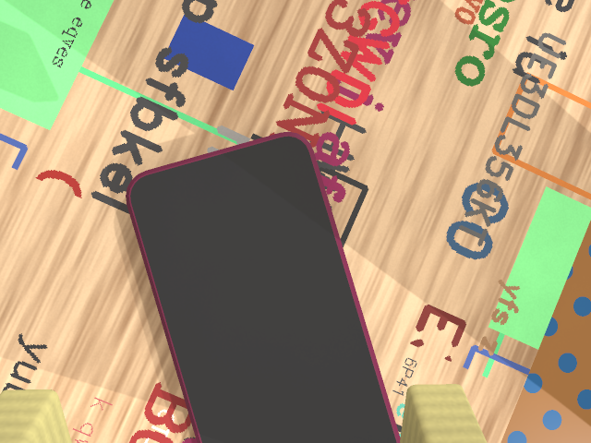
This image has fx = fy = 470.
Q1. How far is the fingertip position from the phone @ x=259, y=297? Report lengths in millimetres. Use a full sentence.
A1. Measured at the fingertips, my distance to the phone @ x=259, y=297 is 77 mm.

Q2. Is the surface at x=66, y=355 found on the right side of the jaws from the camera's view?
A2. no

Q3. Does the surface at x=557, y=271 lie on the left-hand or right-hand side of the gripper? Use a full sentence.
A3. The side of the gripper that the surface at x=557, y=271 is on is the right.

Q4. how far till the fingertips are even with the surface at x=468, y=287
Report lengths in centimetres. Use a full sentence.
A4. The fingertips would draw even with the surface at x=468, y=287 after a forward move of 8.5 cm.

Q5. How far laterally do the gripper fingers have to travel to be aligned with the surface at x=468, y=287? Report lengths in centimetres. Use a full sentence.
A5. In the left-right direction, the surface at x=468, y=287 is displaced from the claw by 7.8 cm to the right.

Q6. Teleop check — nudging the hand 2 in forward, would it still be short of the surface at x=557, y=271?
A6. yes

